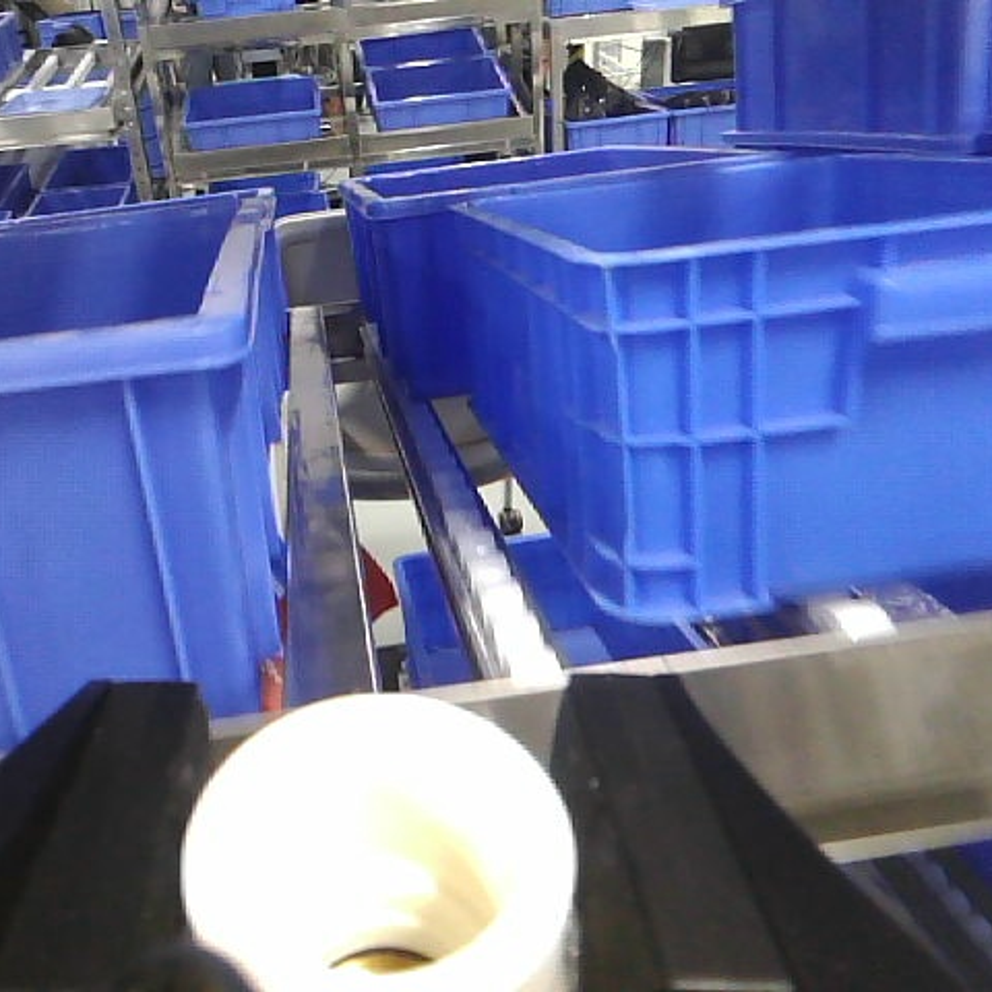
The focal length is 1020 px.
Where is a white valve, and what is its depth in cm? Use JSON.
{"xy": [379, 856], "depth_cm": 11.0}
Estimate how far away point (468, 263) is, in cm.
73.7
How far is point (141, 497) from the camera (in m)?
0.37
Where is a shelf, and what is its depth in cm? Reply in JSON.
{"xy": [885, 714], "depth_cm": 39.4}
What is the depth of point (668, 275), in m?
0.40
